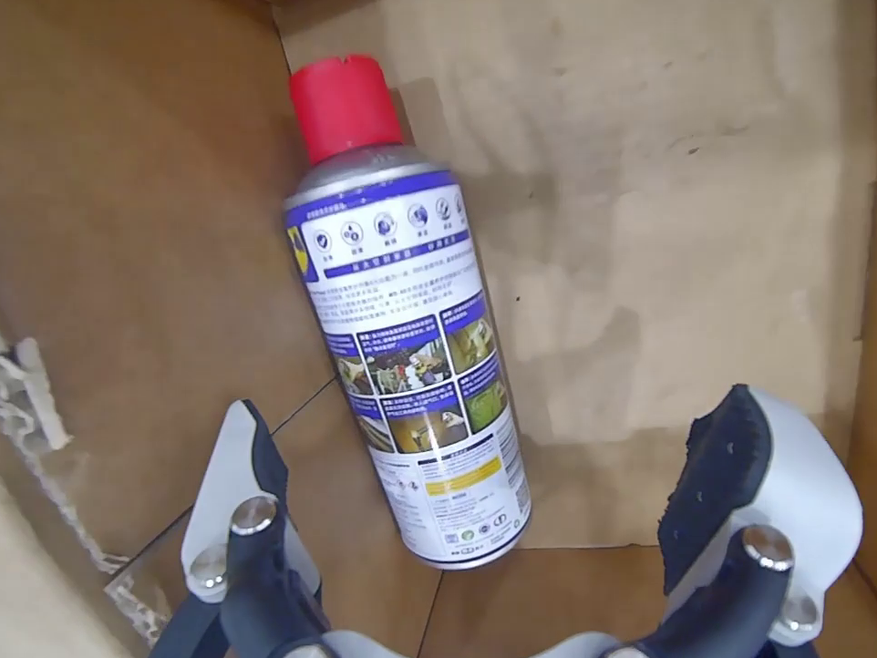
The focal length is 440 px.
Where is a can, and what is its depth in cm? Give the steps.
Location: (411, 352)
Endpoints: (320, 61), (494, 561)
Size in pixels = √((494 - 320)² + (561 - 61)²) = 529 px
Actual size ≈ 19.6 cm
Depth = focal length × actual size / size in pixels = 440 × 19.6 / 529 = 16.3 cm
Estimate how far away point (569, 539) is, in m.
0.259
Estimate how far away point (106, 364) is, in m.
0.094
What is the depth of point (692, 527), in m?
0.089
